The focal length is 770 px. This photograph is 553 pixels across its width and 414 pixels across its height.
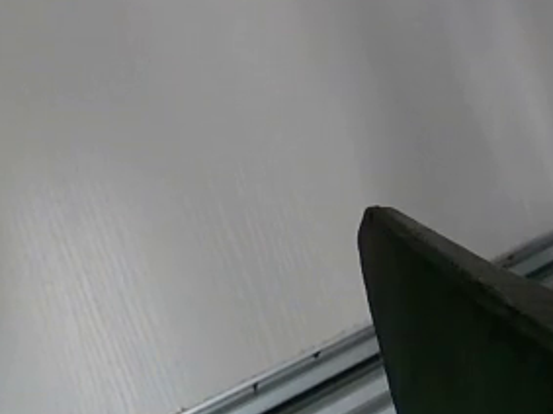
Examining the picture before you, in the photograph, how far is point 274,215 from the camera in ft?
1.52

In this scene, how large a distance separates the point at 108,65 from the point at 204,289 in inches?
5.40

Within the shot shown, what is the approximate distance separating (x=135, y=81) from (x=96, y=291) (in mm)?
119

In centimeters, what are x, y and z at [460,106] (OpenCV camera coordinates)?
(12.9, -7.4, 56.4)

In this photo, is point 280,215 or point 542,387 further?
point 280,215

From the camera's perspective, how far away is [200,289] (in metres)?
0.43

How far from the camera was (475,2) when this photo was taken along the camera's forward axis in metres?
0.59

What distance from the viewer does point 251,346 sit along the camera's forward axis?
445mm

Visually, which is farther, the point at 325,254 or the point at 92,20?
the point at 325,254

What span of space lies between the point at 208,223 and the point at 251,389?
9.7 centimetres

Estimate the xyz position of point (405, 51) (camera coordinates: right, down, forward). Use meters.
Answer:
(0.088, -0.109, 0.540)

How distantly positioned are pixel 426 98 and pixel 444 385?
0.45 meters

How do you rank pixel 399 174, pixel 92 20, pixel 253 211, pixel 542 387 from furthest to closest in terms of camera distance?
pixel 399 174, pixel 253 211, pixel 92 20, pixel 542 387

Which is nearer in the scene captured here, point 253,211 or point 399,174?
point 253,211

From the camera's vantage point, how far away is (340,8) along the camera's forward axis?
51.2cm

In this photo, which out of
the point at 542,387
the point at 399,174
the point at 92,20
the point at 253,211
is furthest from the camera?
the point at 399,174

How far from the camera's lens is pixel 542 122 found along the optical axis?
612mm

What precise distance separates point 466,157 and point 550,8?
0.17 metres

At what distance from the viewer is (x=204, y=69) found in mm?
445

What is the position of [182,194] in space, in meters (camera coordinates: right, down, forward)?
(-0.054, -0.008, 0.429)

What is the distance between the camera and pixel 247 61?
1.519ft

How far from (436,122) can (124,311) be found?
26.7 cm

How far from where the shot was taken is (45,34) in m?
0.39
